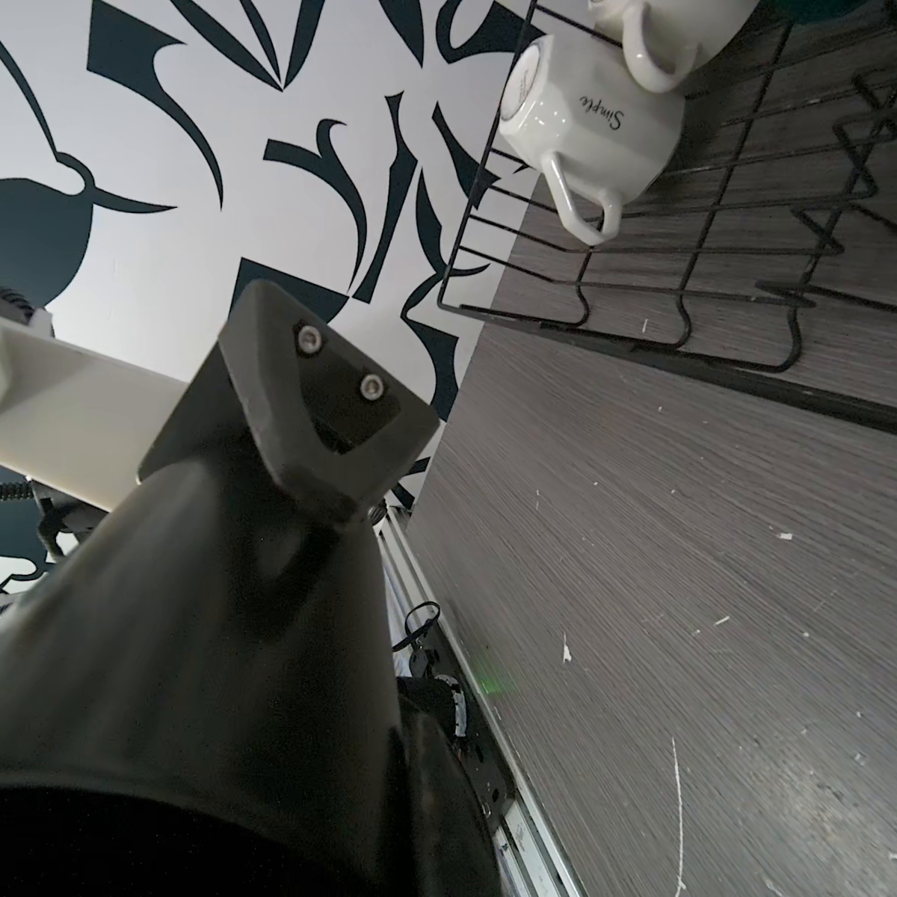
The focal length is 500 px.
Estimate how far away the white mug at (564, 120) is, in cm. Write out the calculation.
True span ~ 12.1 cm
Opposite edges: (507, 81), (651, 182)
Span in the image = sqrt((651 - 507)**2 + (182 - 81)**2) = 176 px
Depth = focal length * true span / span in the image = 500 * 12.1 / 176 = 34.4 cm
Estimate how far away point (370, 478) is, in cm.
10.0
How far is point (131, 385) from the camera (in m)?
0.164
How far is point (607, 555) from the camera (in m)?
0.372
